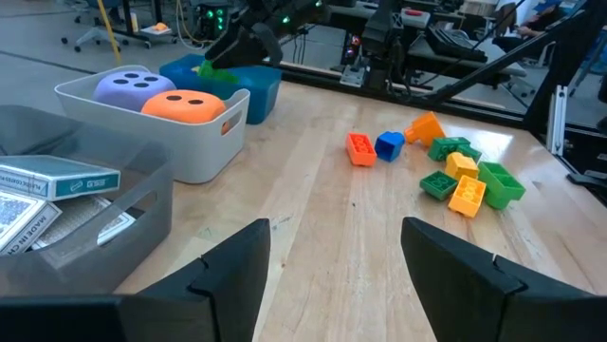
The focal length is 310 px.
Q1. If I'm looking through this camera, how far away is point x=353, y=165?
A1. 45.9 centimeters

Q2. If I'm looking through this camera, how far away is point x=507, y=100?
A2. 83.2 centimeters

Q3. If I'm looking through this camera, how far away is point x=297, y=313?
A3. 25.4 centimeters

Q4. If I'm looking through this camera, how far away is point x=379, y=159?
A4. 48.6 centimeters

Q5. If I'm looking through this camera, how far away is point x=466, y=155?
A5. 48.5 centimeters

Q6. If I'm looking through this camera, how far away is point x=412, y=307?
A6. 27.3 centimeters

